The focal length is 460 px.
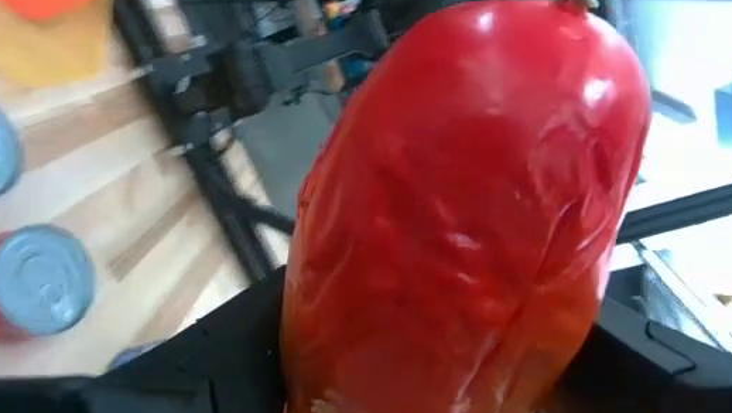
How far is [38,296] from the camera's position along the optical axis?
1.134 feet

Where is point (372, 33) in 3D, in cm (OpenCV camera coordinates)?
(1.1, -28.8, 75.8)

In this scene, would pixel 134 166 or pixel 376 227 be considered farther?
pixel 134 166

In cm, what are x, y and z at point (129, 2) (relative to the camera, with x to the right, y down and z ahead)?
(-30.6, -26.4, 58.8)

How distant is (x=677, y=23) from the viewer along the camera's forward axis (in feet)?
9.876

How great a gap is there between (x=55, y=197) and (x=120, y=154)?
10.9 centimetres

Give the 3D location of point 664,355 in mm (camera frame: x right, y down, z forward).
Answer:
(41, 21, 62)

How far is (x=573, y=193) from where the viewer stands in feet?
0.213

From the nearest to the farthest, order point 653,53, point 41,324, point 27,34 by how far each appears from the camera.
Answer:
1. point 41,324
2. point 27,34
3. point 653,53

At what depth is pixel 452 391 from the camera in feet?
0.237

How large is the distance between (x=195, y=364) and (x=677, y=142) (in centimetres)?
402.9

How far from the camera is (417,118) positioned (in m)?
0.065

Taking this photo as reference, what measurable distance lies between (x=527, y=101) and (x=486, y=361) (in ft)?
0.128

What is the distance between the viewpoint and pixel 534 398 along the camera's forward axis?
0.248ft

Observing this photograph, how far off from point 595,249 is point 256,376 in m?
0.056

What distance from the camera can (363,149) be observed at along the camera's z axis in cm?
6.8

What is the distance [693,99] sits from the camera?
3.110 m

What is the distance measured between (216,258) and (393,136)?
62.4cm

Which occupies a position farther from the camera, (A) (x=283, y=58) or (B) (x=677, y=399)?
(A) (x=283, y=58)

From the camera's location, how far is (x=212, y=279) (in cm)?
62.0

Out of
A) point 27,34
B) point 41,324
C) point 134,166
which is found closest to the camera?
point 41,324

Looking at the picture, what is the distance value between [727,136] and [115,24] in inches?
128.60
